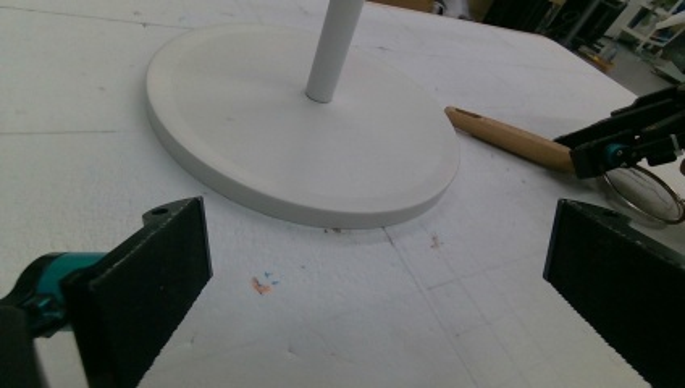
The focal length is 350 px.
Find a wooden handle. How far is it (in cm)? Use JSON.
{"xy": [545, 152], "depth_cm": 28.8}
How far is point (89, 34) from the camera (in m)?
0.235
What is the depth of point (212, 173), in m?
0.169
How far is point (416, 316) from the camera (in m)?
0.157
